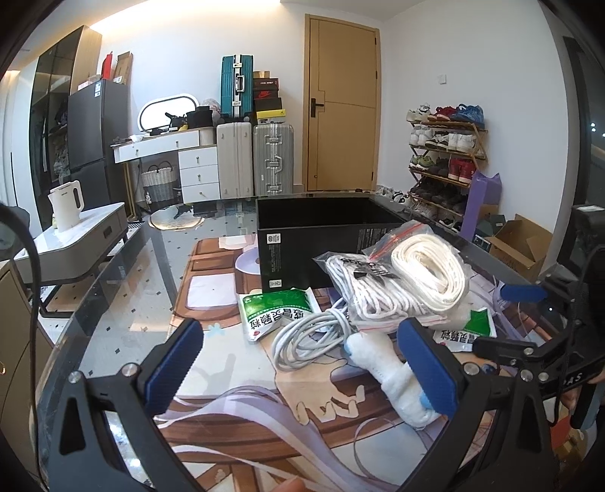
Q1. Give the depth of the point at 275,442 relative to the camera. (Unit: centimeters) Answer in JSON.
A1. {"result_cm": 10.8}

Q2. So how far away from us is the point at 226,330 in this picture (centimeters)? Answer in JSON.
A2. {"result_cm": 19.7}

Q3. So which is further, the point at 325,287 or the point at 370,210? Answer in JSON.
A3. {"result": "point at 370,210"}

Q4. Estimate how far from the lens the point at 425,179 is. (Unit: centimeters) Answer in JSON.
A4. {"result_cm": 175.2}

